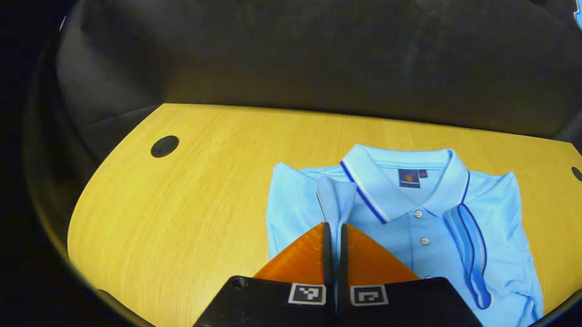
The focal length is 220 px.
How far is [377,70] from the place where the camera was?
239 mm

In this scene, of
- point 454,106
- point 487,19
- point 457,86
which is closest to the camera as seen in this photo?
point 487,19

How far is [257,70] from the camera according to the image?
0.925ft

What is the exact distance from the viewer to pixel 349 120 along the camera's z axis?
1.029ft

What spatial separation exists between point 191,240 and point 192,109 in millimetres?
282

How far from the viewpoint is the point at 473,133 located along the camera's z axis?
26.4cm

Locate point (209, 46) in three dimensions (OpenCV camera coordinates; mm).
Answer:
(-135, -188, 258)

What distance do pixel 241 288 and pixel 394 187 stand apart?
0.640 feet

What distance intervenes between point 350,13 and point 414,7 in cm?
7.9

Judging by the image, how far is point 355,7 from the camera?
0.565ft

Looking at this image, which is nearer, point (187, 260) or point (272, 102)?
point (187, 260)

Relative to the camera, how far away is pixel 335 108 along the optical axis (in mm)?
313

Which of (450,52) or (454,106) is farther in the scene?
(454,106)

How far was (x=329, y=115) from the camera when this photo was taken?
32.3 cm

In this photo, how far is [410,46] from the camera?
0.195 m

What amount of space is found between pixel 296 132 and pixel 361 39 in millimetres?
170

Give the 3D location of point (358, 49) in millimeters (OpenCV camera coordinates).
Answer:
(78, -161, 220)

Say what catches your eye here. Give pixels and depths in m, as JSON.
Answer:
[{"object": "white-trimmed collar", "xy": [404, 181], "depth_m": 0.221}]
